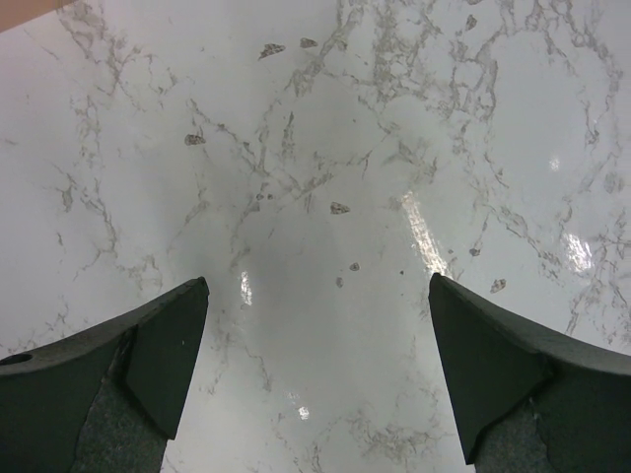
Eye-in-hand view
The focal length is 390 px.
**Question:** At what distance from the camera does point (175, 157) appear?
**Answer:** 20.4 centimeters

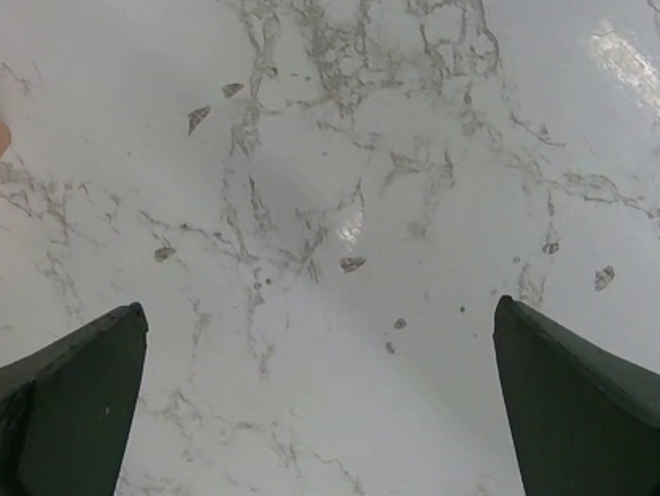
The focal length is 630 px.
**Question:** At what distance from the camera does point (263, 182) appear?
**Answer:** 27.3 centimeters

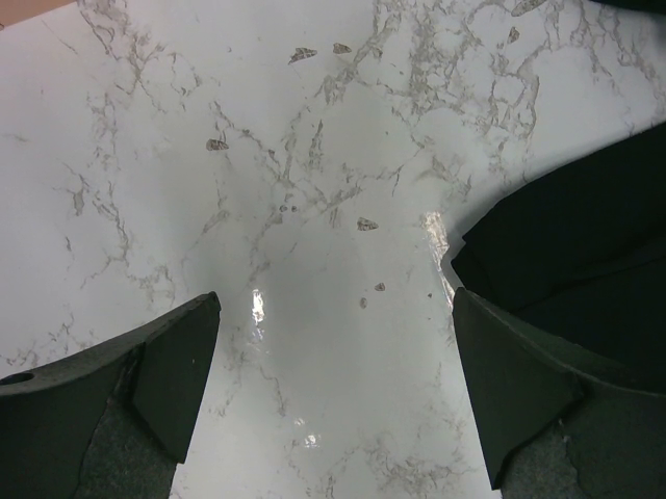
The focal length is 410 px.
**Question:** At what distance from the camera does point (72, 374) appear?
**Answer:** 7.6 centimeters

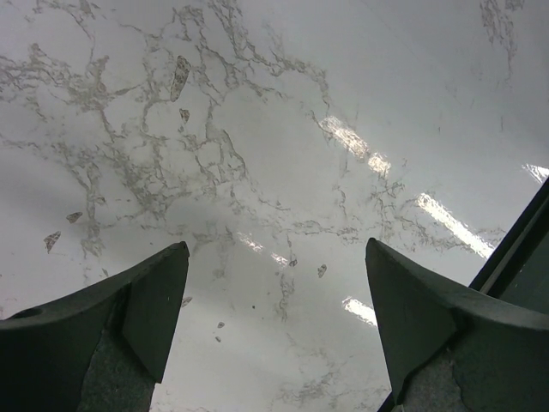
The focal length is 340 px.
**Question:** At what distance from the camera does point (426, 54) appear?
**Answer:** 24.1 centimeters

